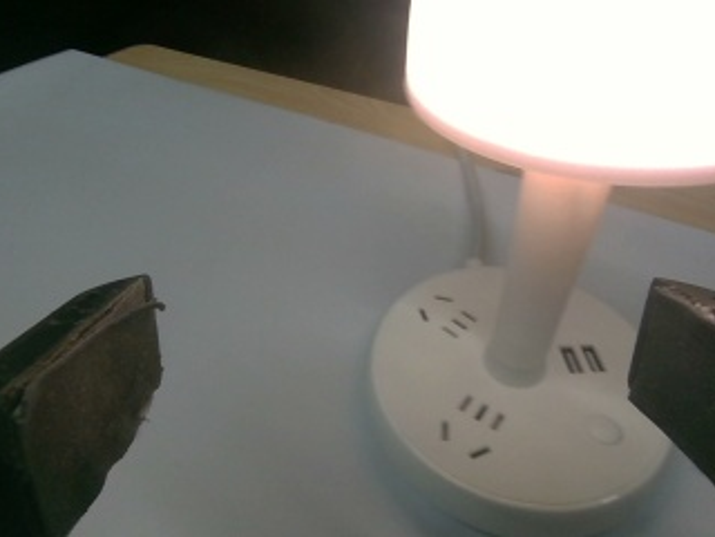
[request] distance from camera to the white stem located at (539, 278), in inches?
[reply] 6.0in.
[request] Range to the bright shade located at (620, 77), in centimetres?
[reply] 9.4cm.
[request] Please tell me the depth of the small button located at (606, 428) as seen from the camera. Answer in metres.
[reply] 0.173m.
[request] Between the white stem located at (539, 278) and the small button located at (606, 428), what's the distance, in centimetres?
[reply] 6.6cm.
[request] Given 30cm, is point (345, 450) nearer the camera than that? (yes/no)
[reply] Yes.
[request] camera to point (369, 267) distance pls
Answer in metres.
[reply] 0.280m.
